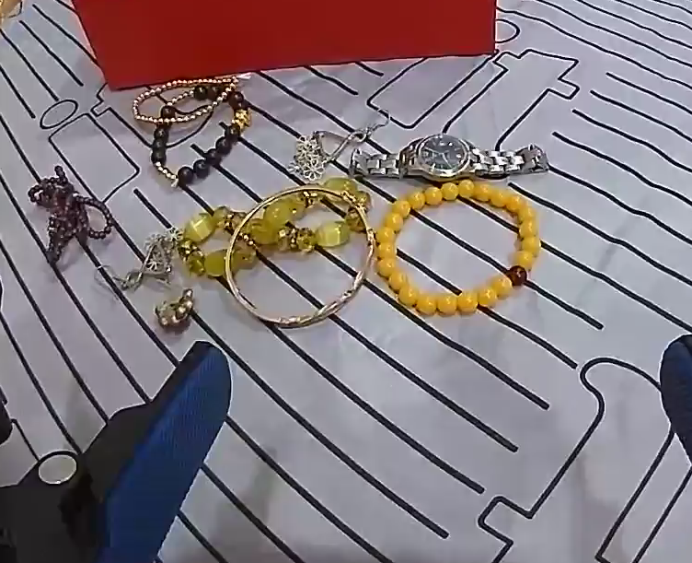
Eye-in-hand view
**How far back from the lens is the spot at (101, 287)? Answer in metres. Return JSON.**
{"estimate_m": 0.239}

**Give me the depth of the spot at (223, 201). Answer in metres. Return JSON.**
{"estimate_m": 0.253}

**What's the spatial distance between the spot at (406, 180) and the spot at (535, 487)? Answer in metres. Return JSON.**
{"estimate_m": 0.139}

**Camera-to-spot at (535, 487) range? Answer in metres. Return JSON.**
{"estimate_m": 0.169}

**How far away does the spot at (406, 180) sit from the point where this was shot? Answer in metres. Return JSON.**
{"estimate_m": 0.245}

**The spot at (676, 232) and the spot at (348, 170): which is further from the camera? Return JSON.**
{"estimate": "spot at (348, 170)"}

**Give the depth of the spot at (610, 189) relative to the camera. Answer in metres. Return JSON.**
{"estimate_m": 0.223}

